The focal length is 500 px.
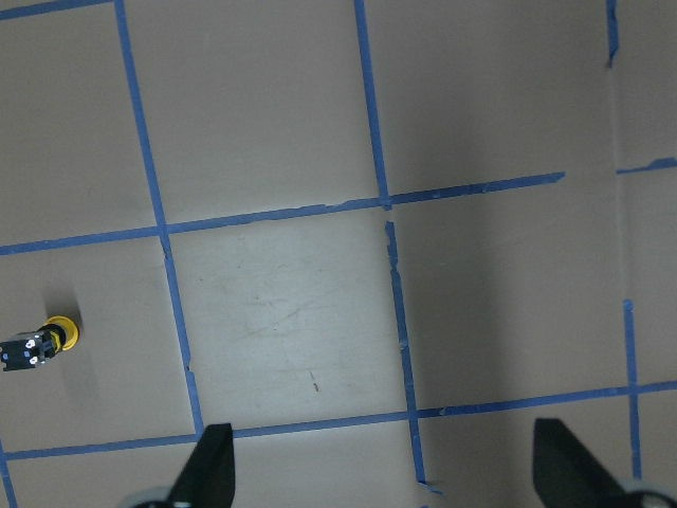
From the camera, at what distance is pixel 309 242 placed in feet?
1.706

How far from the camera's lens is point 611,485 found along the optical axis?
4.17 inches

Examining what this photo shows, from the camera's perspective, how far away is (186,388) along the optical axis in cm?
55.1

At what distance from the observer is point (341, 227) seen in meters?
0.516

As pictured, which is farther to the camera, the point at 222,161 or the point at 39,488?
the point at 39,488

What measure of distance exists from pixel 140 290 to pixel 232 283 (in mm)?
101

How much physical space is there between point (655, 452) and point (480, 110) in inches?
16.66

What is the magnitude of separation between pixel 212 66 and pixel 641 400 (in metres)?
0.574

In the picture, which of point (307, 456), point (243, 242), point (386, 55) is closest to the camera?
point (386, 55)

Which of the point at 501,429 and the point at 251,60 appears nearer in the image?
the point at 251,60

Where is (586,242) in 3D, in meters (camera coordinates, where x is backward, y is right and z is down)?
(-0.511, 0.248, -0.011)

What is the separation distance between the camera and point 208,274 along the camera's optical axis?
20.83 inches

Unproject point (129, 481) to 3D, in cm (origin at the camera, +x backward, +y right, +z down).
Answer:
(-57.2, -25.2, 26.4)

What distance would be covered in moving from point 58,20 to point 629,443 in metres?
0.747

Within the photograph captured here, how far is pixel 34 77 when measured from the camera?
499mm

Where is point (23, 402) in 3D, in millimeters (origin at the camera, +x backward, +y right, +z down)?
(-560, -368, 170)

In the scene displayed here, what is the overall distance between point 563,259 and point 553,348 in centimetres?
9.7

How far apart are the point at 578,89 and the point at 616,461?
0.406m

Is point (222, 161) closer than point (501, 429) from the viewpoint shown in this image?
Yes

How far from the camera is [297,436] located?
21.88 inches

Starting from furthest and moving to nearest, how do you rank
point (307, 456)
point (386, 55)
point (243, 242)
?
point (307, 456) → point (243, 242) → point (386, 55)

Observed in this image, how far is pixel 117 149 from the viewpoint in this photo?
50.9 centimetres

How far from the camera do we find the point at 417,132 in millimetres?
498
